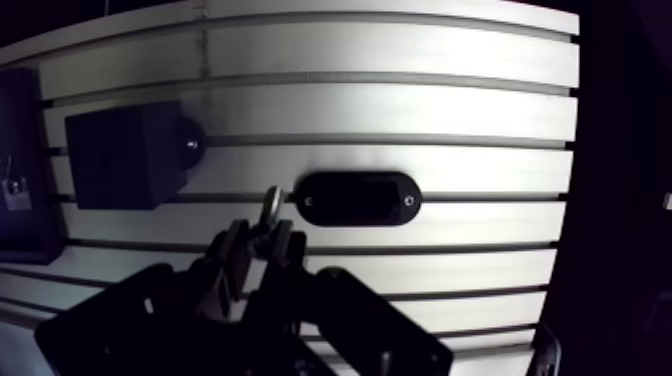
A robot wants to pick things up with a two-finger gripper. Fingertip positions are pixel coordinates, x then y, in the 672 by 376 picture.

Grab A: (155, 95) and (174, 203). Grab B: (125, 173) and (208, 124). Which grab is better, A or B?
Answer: A

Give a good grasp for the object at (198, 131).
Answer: [[140, 95], [166, 205]]

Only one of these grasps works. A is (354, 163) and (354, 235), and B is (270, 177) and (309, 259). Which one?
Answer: A

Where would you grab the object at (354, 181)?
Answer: [[357, 165], [360, 230]]

